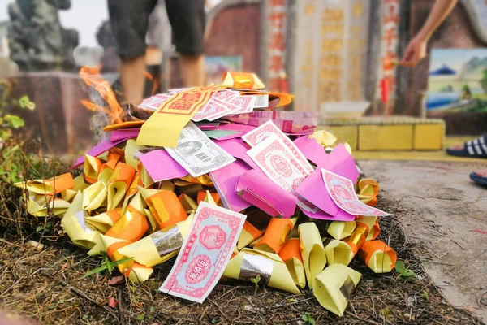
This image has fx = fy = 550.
Query: Length of the white paper with red print @ [204, 253] (longest side)?
Result: 6.0 in
Query: Width across the white paper with red print @ [204, 253], please.
Result: 2.8 in
Query: 1 in of clearance, enough for the gold paper ingot @ [158, 244]? Return a boolean.
Result: false
